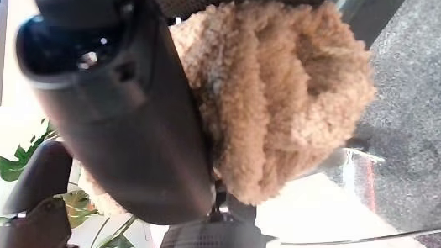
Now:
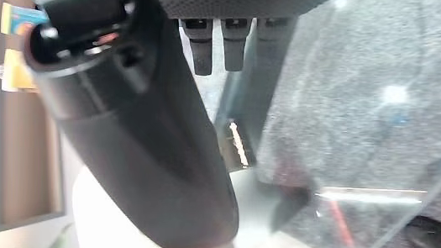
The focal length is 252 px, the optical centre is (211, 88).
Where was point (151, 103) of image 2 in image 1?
on the gripper
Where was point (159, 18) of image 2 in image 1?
on the gripper
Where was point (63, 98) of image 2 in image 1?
on the gripper
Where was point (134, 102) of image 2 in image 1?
on the gripper
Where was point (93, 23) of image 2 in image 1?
on the gripper
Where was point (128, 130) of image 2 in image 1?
on the gripper
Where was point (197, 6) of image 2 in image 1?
on the gripper
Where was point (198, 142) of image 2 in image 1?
on the gripper
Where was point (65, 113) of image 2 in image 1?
on the gripper
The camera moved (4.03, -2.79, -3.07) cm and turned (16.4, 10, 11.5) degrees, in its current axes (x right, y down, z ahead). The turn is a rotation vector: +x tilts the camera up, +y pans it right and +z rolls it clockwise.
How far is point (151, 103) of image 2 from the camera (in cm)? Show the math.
Same point in image 1: it moves with the camera, so can't triangulate
Depth by eye ≈ 6.5 cm
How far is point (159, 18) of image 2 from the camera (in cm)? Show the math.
Same point in image 1: it moves with the camera, so can't triangulate
Depth by eye ≈ 6.5 cm
